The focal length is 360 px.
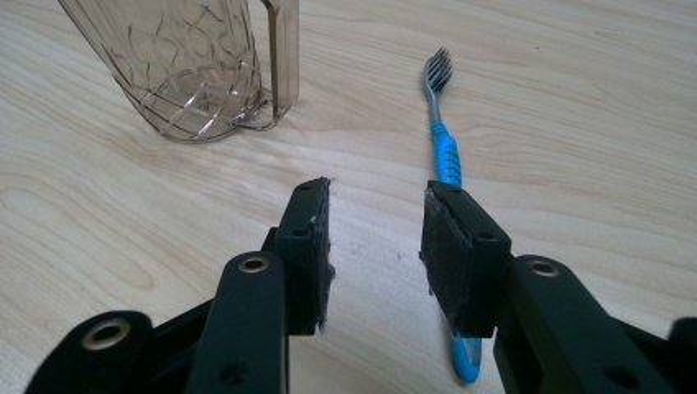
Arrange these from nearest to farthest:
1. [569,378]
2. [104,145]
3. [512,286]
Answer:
[569,378]
[512,286]
[104,145]

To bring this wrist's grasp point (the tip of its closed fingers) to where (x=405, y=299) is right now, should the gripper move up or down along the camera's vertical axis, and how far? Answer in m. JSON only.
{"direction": "down", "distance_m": 0.038}

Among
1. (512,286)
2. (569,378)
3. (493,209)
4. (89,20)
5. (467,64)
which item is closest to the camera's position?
(569,378)

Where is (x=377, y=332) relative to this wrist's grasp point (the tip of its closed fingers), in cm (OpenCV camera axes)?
(0.3, 4.9, 3.3)

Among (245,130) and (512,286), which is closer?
(512,286)

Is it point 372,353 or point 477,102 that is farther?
point 477,102

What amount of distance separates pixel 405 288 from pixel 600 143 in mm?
146

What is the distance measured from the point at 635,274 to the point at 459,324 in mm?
132

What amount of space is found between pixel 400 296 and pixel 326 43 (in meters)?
0.18

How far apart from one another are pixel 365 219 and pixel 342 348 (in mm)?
60

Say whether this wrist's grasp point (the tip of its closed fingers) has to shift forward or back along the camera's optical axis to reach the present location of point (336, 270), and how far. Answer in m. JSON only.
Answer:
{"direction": "forward", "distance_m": 0.048}

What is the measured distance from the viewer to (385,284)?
15.7 centimetres

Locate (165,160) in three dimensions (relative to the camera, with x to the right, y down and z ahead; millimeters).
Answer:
(-99, -20, 193)

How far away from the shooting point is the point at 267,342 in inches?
2.06

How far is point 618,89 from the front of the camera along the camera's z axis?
0.23 meters

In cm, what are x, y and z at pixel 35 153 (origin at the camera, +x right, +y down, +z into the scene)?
(-17.2, -2.4, 19.5)

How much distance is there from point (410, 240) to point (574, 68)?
0.18m

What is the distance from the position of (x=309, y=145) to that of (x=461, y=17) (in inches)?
6.60

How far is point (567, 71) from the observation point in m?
0.24

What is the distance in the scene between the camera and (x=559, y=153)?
0.650 feet

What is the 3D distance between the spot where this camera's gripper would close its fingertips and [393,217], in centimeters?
6.4

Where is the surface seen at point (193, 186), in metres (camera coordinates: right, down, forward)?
(-0.080, -0.005, 0.184)

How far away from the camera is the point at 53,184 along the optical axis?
18.4 centimetres

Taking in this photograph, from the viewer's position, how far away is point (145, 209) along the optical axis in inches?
6.93

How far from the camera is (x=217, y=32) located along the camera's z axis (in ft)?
0.48

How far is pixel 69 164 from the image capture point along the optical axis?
7.51 inches

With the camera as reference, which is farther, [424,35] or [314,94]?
[424,35]
